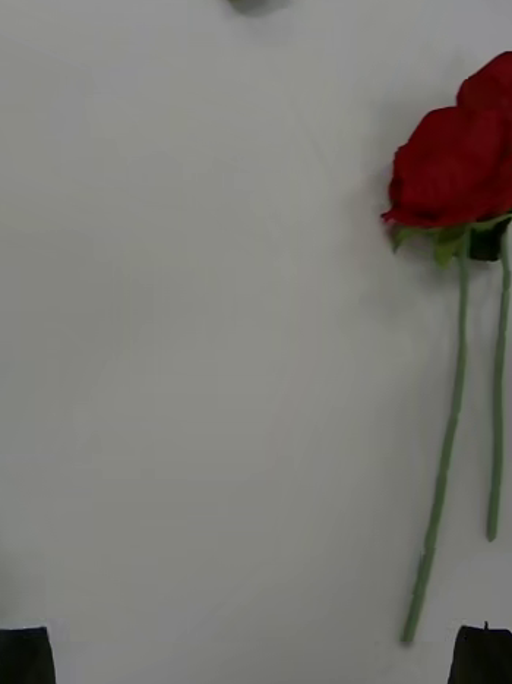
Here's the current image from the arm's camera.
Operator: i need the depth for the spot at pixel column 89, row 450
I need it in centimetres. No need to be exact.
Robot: 27 centimetres.
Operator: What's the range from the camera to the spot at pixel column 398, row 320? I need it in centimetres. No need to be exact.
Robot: 36 centimetres.
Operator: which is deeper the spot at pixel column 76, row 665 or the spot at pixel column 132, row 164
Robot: The spot at pixel column 132, row 164.
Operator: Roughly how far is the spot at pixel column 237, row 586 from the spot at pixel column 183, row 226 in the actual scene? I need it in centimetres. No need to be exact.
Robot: 19 centimetres.
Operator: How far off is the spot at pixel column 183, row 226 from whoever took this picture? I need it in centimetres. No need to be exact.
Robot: 32 centimetres.
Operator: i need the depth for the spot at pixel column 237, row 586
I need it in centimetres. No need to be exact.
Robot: 28 centimetres.
